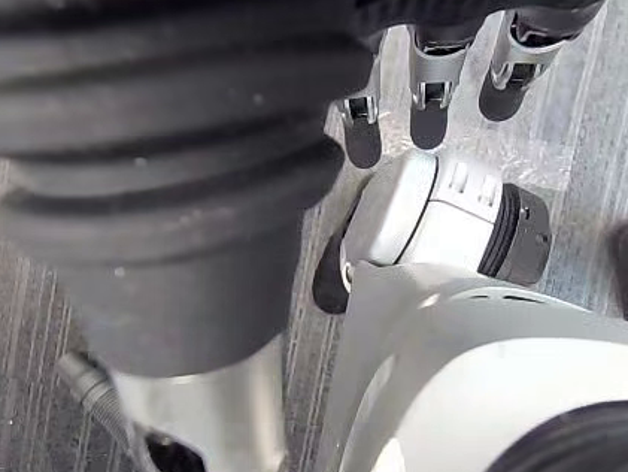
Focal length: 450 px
Measured from the camera, the closer of pixel (455, 387) and pixel (170, 90) is pixel (170, 90).
In this photo, of pixel (525, 404) and pixel (100, 214), the more distant one is pixel (525, 404).
The distance between the lens and pixel (308, 175) is 6.2cm.
